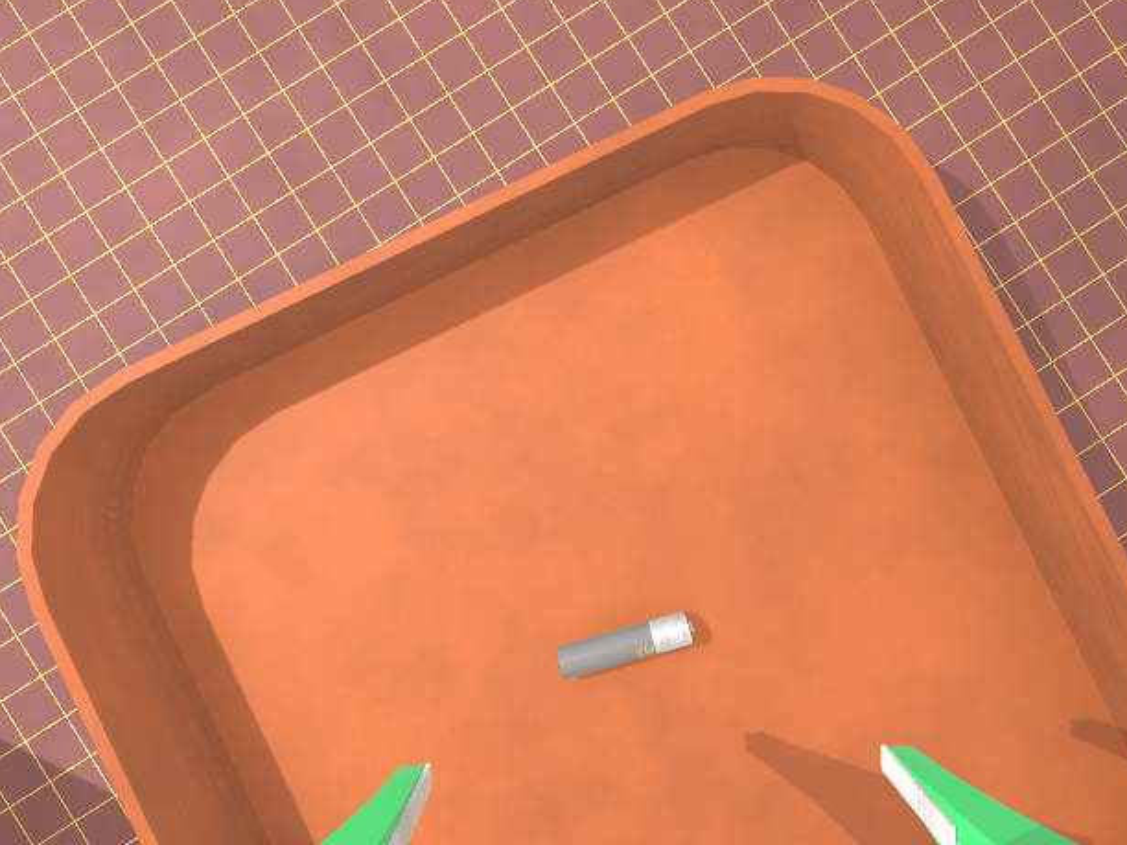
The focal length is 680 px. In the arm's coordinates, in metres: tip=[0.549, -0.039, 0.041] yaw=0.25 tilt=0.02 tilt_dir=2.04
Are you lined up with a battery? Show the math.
Battery: pixel (625, 645)
Spot straight below the gripper: (630, 613)
Error right in the picture ≈ -0.003 m
Error up in the picture ≈ -0.008 m
Picture right, in the arm's axes = (cos(yaw), sin(yaw)) = (cos(0.25), sin(0.25)) = (0.969, 0.247)
Picture up, in the arm's axes = (-sin(yaw), cos(yaw)) = (-0.247, 0.969)
Move = error right × picture right + error up × picture up = -0.003 × (0.969, 0.247) + (-0.008) × (-0.247, 0.969) = (-0.001, -0.008) m
Target = tip + move = (0.549, -0.039) + (-0.001, -0.008) = (0.548, -0.047) m
Length of the move = √((-0.001)² + (-0.008)²) = 0.008 m
Lined up (within 0.02 m)? 0.008 < 0.02, so yes
